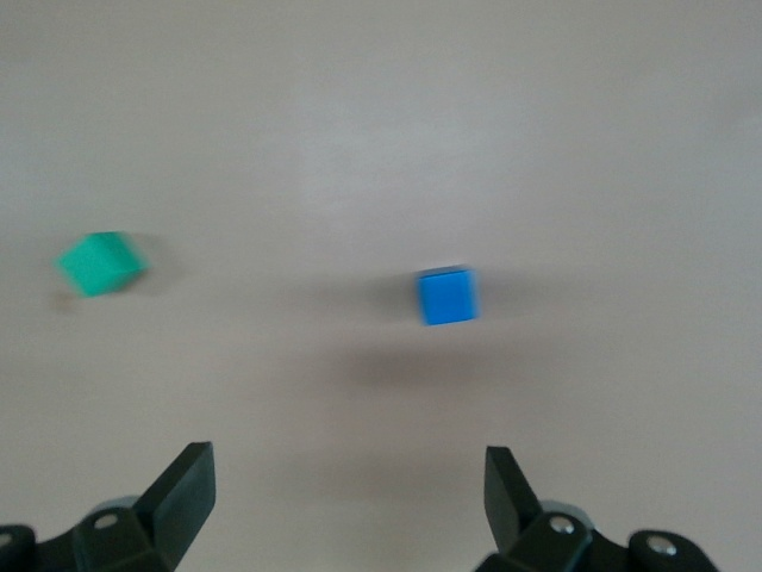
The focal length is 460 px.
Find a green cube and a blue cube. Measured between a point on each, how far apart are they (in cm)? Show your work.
Green cube: pixel (104, 261), depth: about 45.6 cm
Blue cube: pixel (445, 288), depth: about 45.0 cm
Difference across the image: about 34.0 cm
Depth difference = 45.6 - 45.0 = 0.6 cm
Distance = sqrt(difference across the image^2 + depth difference^2) = sqrt(34.0^2 + 0.6^2) = 34.0 cm
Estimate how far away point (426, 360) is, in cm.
51.3
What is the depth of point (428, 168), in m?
0.477
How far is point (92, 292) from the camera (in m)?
0.465
